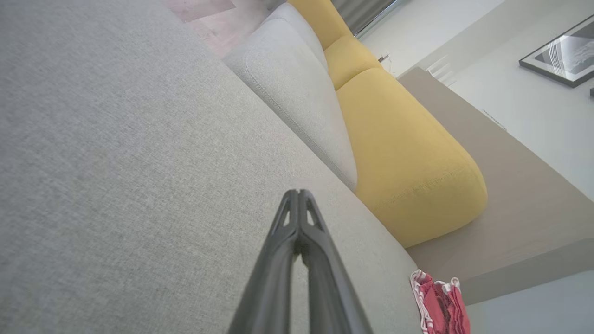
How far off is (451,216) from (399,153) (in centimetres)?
27.5

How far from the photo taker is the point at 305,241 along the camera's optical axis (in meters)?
0.076

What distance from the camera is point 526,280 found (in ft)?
2.348

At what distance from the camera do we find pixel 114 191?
14.7 centimetres

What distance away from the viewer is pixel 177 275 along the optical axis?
0.153 metres

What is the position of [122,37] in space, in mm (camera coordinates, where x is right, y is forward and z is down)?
(-177, 221, -142)

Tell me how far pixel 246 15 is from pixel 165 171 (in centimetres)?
243.5

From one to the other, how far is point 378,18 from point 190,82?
3.633m

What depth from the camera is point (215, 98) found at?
0.288m

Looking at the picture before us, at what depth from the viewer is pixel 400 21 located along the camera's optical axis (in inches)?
95.46

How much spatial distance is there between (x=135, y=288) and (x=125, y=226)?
0.039 metres

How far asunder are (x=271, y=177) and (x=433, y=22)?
243.9 centimetres

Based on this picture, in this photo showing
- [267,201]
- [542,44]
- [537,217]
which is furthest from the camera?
[542,44]

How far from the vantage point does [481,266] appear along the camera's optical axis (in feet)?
2.367

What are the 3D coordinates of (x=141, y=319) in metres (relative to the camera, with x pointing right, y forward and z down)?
(-0.091, 0.128, 0.083)

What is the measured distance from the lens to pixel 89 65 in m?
0.176

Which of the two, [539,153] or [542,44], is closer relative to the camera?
[539,153]

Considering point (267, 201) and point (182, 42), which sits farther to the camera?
point (182, 42)

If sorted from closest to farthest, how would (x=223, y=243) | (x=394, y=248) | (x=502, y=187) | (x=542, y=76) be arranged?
1. (x=223, y=243)
2. (x=394, y=248)
3. (x=502, y=187)
4. (x=542, y=76)

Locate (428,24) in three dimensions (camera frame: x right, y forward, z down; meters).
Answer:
(1.162, 1.949, -1.352)

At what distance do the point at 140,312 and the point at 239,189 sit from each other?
0.129m

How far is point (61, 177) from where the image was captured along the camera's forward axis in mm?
128

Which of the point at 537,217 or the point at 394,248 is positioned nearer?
the point at 394,248
